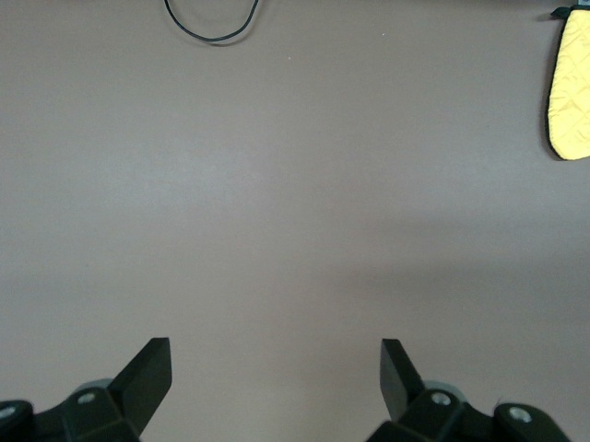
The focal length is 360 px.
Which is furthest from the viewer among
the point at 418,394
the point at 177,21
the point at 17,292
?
the point at 17,292

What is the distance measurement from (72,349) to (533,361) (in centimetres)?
80.1

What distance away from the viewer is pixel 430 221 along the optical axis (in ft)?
1.95

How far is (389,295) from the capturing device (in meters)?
0.60

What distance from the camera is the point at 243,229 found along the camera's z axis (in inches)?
23.66

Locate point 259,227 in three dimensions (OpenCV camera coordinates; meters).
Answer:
(-0.064, 0.005, 0.600)

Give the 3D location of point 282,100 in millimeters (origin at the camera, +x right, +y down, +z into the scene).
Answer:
(-25, -204, 585)

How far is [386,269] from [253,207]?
0.811 ft

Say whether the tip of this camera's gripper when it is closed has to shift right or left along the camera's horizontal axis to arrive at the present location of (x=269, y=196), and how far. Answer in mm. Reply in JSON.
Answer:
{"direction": "left", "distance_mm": 37}

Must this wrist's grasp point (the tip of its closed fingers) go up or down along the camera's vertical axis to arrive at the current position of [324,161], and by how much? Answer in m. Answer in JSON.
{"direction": "up", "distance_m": 0.167}

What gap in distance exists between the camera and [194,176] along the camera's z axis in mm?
596

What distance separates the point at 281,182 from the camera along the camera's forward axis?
1.950 feet

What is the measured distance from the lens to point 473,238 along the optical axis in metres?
0.60

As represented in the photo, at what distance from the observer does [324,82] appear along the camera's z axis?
1.911ft

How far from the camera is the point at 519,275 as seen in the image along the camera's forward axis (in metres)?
0.60

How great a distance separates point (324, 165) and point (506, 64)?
337mm

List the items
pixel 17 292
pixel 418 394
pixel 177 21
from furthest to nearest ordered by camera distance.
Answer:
pixel 17 292
pixel 177 21
pixel 418 394

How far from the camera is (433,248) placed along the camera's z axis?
0.60 m

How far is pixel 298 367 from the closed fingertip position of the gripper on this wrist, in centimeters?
48.9

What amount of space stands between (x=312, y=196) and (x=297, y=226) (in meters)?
0.06

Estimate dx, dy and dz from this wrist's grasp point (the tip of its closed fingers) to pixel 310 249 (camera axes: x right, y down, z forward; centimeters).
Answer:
(3.1, -2.2, 43.7)

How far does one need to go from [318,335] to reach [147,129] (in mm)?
452

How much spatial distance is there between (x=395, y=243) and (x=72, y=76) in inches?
23.82

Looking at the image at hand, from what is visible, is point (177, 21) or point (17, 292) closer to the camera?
point (177, 21)

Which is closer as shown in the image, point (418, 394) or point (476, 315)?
point (418, 394)

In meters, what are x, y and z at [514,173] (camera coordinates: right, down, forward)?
(0.360, -0.085, 0.588)
